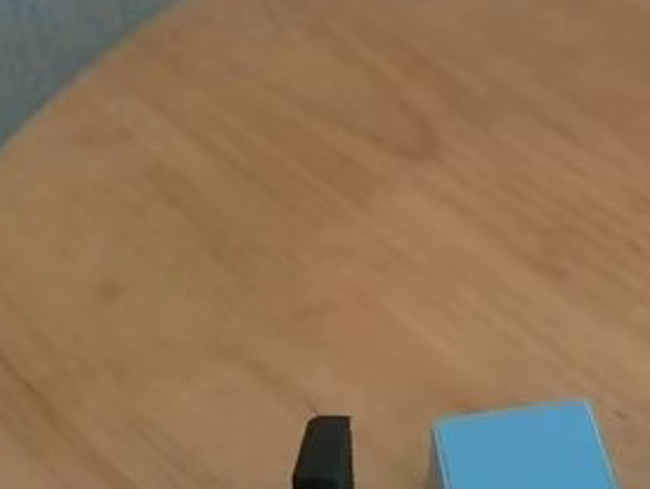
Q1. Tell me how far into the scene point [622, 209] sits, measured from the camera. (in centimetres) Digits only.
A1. 24.7

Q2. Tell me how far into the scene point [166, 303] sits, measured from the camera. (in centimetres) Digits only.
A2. 23.0

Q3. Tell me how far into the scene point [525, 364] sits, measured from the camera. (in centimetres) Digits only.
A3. 21.4

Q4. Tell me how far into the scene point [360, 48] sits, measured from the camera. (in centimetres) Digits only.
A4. 29.7

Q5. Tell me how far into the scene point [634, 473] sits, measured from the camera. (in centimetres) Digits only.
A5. 19.4

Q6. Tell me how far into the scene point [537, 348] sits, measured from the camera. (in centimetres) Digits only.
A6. 21.7

